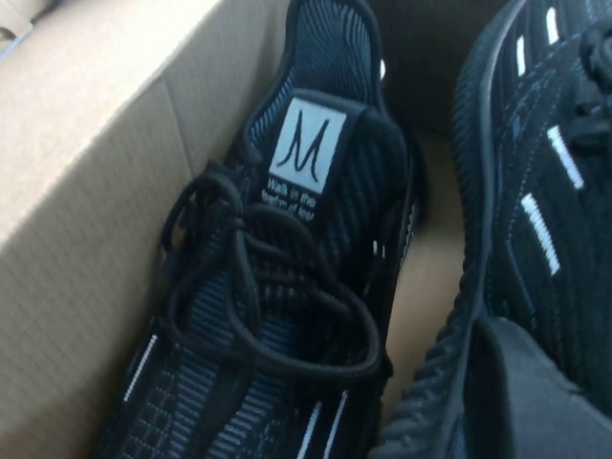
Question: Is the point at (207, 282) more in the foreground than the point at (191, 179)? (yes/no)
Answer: yes

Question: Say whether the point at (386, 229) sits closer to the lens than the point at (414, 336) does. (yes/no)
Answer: yes

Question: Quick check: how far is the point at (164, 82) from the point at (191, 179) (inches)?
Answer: 1.7 inches

